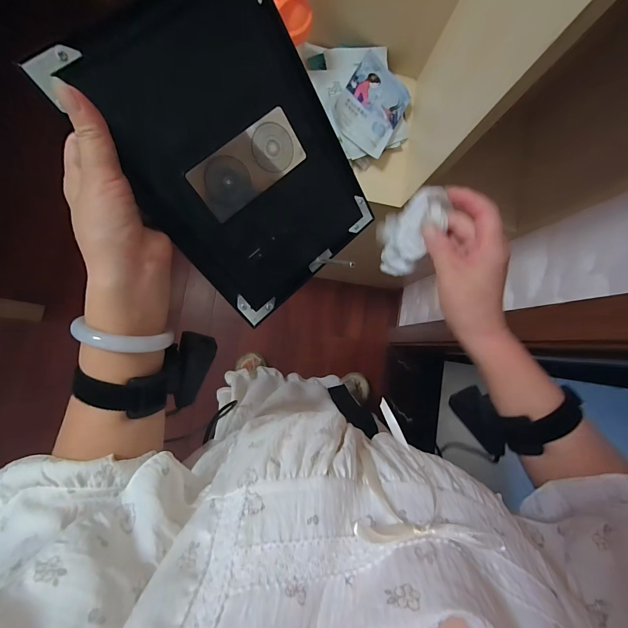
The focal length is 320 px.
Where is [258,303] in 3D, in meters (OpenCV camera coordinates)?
(-0.054, -0.010, 0.318)

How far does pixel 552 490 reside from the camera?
26.6 centimetres

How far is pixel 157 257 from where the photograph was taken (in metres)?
0.244

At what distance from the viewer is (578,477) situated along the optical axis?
0.847 ft

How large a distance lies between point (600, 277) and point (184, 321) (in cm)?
121.8

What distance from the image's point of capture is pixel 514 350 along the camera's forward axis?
286mm

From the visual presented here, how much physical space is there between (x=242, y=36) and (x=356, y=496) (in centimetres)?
33.7

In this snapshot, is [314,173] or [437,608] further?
[314,173]

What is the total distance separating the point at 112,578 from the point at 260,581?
0.064 meters

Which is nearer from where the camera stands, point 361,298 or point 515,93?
point 515,93

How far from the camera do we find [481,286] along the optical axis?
0.282m

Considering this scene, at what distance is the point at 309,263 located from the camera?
335mm

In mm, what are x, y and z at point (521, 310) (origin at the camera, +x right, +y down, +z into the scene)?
(428, -7, 664)

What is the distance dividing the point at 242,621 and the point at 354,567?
0.182 ft

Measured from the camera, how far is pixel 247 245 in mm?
296

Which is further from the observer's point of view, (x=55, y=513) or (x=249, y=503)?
(x=55, y=513)

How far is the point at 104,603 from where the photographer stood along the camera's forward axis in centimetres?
13.2

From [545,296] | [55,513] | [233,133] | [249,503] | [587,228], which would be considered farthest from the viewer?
[545,296]

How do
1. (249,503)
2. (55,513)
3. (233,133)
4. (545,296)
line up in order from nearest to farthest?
(249,503)
(55,513)
(233,133)
(545,296)

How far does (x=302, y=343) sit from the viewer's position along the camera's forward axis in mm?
1312

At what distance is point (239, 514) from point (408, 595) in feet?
0.286

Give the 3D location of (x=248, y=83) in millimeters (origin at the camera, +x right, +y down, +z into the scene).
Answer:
(-53, -186, 260)

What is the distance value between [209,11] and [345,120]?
410 millimetres
